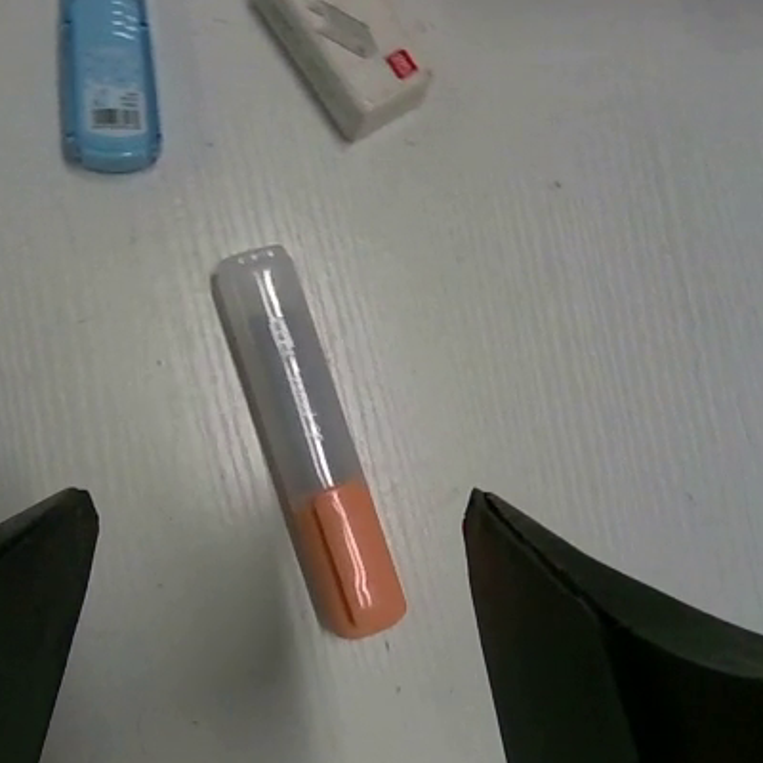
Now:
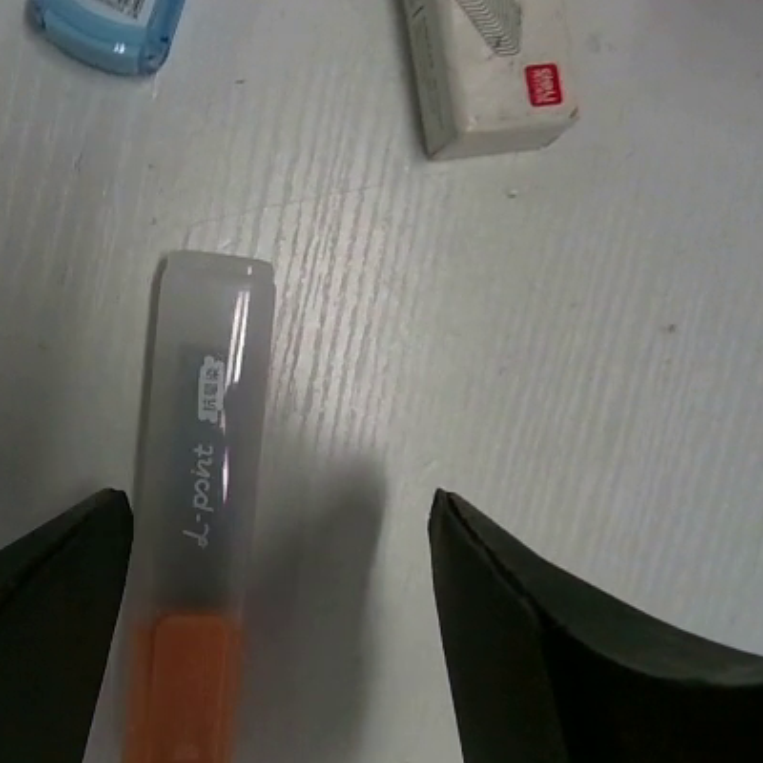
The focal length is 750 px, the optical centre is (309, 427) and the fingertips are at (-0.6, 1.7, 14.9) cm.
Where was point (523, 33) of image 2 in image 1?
[374, 38]
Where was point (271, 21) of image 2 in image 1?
[213, 99]
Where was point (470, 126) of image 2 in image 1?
[368, 107]
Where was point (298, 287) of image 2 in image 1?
[303, 257]
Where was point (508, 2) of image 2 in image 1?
[357, 24]
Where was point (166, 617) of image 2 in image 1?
[318, 495]
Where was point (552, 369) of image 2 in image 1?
[491, 243]
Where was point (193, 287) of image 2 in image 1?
[242, 278]
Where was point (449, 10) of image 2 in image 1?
[322, 43]
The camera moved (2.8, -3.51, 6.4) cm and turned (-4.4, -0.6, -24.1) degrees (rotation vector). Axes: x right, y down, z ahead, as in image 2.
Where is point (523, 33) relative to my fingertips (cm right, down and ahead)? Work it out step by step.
Match in image 1: (374, 38)
Lens distortion: small
With the camera's turn undone = (374, 38) rotated by (4.4, 0.6, 24.1) degrees = (557, 29)
Shift in x = 557 − 523 = 34 px
Pixels from centre = 557 − 309 = 248 px
Depth = (focal length × move right − pixels from centre × move ahead) ÷ shift = (750 × 2.8 − 248 × 6.4) ÷ 34 = (2100 − 1587.2) ÷ 34 = 512.8 ÷ 34 = 15.1 cm
Right of the camera = (x − centre x) × depth ÷ focal length = (523 − 309) × 15.1 ÷ 750 = 4.3 cm
Down from the camera = (y − centre y) × depth ÷ focal length = (33 − 427) × 15.1 ÷ 750 = -7.9 cm
Offset = (right, down, depth) − fingertips = (4.3, -7.9, 15.1) − (-0.6, 1.7, 14.9) = (4.9, -9.6, 0.2) cm
Would the fingertips close on that exact spot? no
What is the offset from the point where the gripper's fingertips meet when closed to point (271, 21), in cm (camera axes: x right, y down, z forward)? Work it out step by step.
Match in image 1: (213, 99)
Lens distortion: small
With the camera's turn undone = (213, 99) rotated by (4.4, 0.6, 24.1) degrees = (377, 20)
Shift in x = 377 − 271 = 106 px
Pixels from centre = 377 − 309 = 68 px
Depth = (focal length × move right − pixels from centre × move ahead) ÷ shift = (750 × 2.8 − 68 × 6.4) ÷ 106 = (2100 − 435.2) ÷ 106 = 1664.8 ÷ 106 = 15.7 cm
Right of the camera = (x − centre x) × depth ÷ focal length = (271 − 309) × 15.7 ÷ 750 = -0.8 cm
Down from the camera = (y − centre y) × depth ÷ focal length = (21 − 427) × 15.7 ÷ 750 = -8.5 cm
Offset = (right, down, depth) − fingertips = (-0.8, -8.5, 15.7) − (-0.6, 1.7, 14.9) = (-0.2, -10.2, 0.8) cm
Would the fingertips close on that exact spot? no
